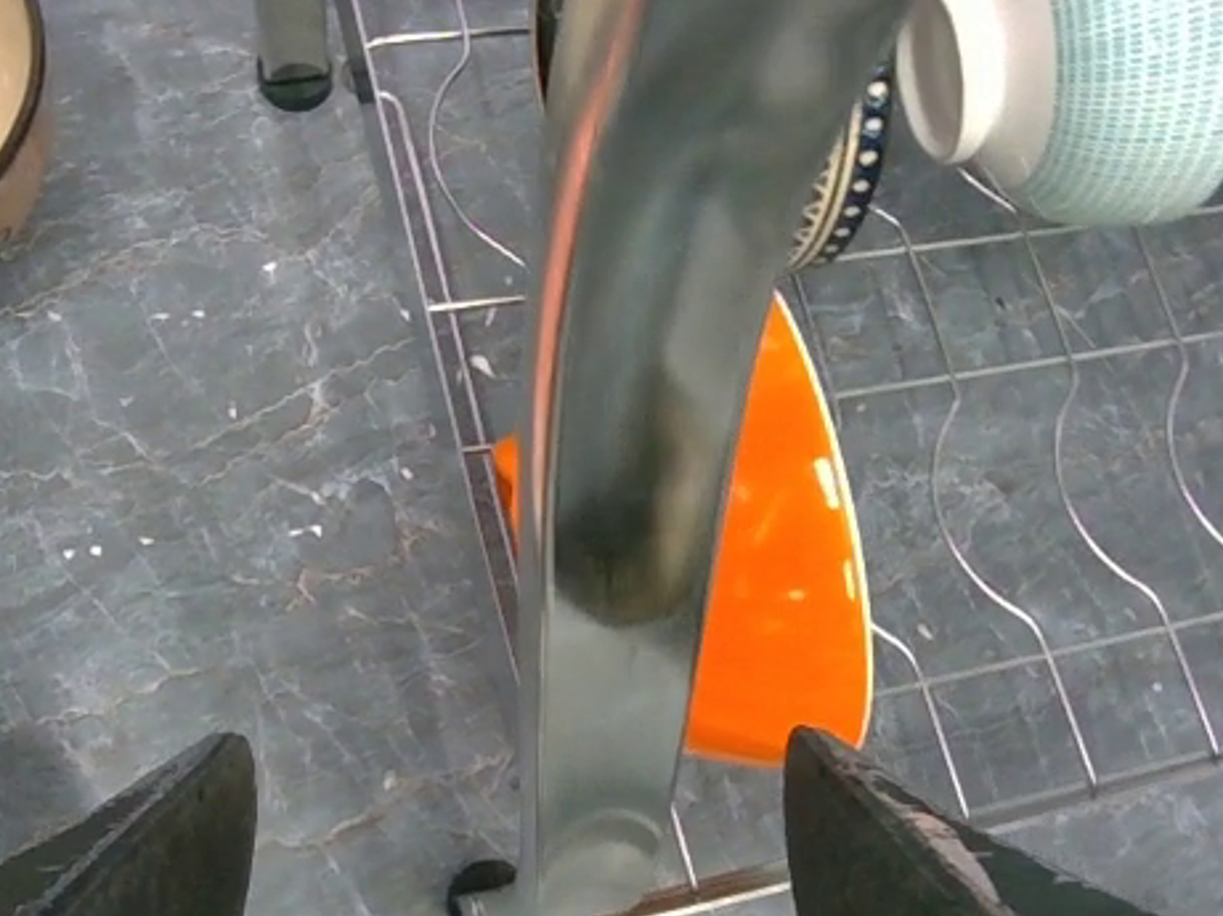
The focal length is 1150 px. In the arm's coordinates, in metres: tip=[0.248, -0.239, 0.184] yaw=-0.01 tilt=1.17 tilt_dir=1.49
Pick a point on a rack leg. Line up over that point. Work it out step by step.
Rack leg: at (298, 75)
Spot straight below the gripper: (415, 859)
Error right in the image ~ -0.042 m
Error up in the image ~ 0.243 m
Image right, in the arm's axes = (cos(yaw), sin(yaw)) = (cos(-0.01), sin(-0.01)) = (1.000, -0.010)
Image up, in the arm's axes = (-sin(yaw), cos(yaw)) = (0.010, 1.000)
Move = error right * image right + error up * image up = -0.042 * (1.000, -0.010) + 0.243 * (0.010, 1.000) = (-0.040, 0.243) m
New position = tip + move = (0.248, -0.239) + (-0.040, 0.243) = (0.208, 0.004) m
Length of the move = sqrt((-0.040)**2 + 0.243**2) = 0.246 m
Lined up before moving (within 0.02 m)? 0.246 >= 0.02, so no
